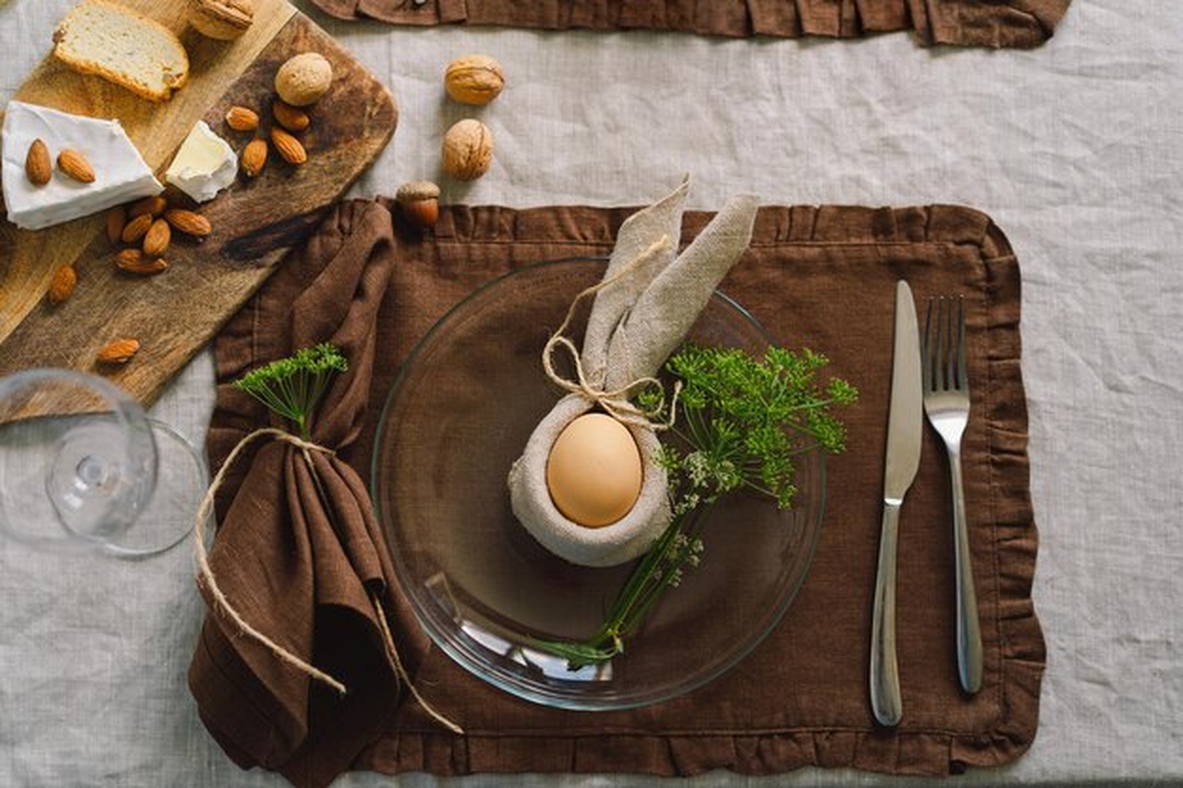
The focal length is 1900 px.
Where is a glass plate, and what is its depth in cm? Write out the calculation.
Location: (507, 565)
Opposite edges: (401, 369), (730, 668)
Span in the image = √((730 − 401)² + (668 − 369)²) = 445 px
Actual span ≈ 21.5 cm
Depth = focal length × actual span / span in the image = 1900 × 21.5 / 445 = 91.8 cm
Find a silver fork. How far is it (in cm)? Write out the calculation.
Location: (951, 429)
Opposite edges: (940, 301), (974, 690)
Span in the image = √((974 − 940)² + (690 − 301)²) = 390 px
Actual span ≈ 19.5 cm
Depth = focal length × actual span / span in the image = 1900 × 19.5 / 390 = 95.0 cm
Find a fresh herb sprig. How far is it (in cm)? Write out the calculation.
Location: (720, 463)
Opposite edges: (573, 668), (804, 350)
Span in the image = √((804 − 573)² + (668 − 350)²) = 393 px
Actual span ≈ 18.4 cm
Depth = focal length × actual span / span in the image = 1900 × 18.4 / 393 = 89.0 cm
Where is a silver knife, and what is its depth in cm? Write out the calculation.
Location: (891, 509)
Opposite edges: (883, 724), (906, 282)
Span in the image = √((906 − 883)² + (724 − 282)²) = 443 px
Actual span ≈ 21.9 cm
Depth = focal length × actual span / span in the image = 1900 × 21.9 / 443 = 93.9 cm
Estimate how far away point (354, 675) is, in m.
0.912
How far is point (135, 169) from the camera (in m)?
0.917
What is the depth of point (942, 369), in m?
0.946
